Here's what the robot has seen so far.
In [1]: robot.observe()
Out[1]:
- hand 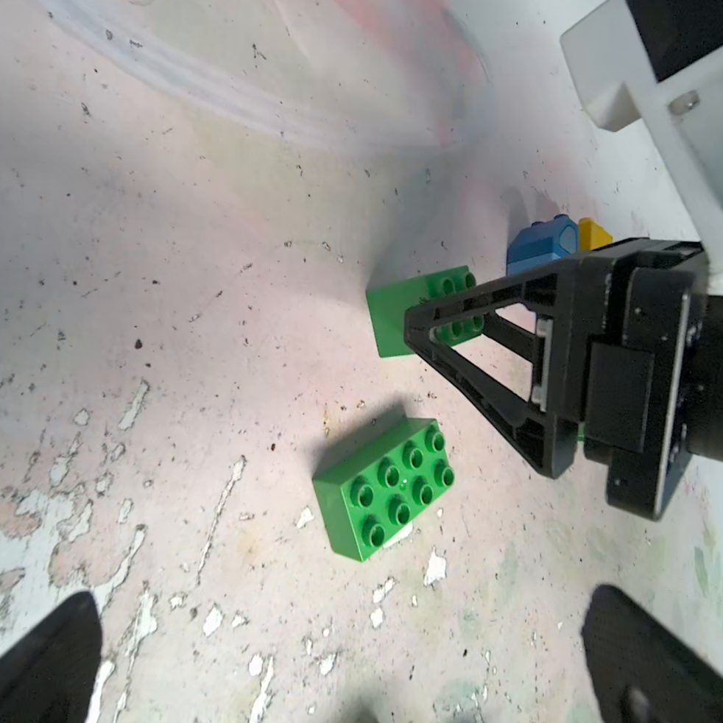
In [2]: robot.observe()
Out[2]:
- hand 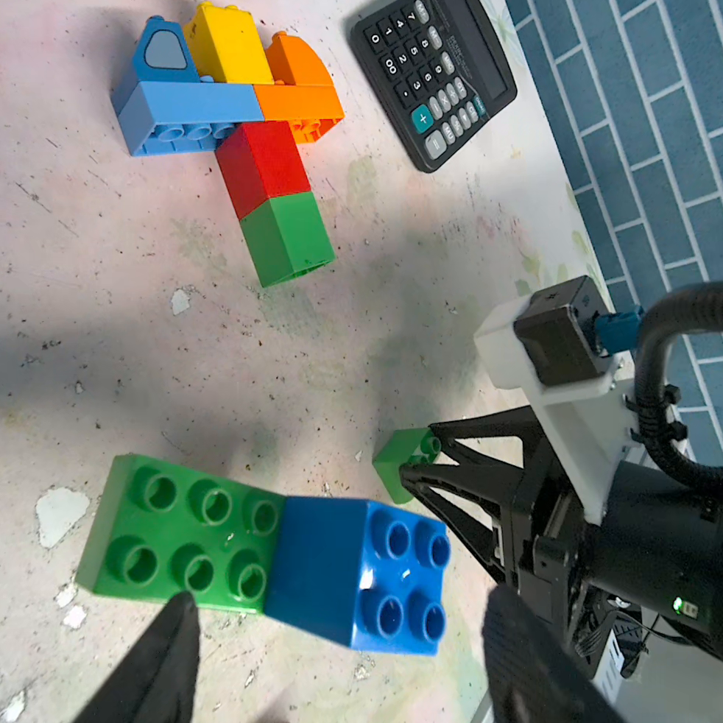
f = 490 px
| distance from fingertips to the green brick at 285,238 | 186mm |
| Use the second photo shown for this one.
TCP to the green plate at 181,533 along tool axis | 30mm |
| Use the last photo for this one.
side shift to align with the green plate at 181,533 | Left by 42mm |
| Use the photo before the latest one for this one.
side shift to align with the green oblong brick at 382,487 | Right by 17mm |
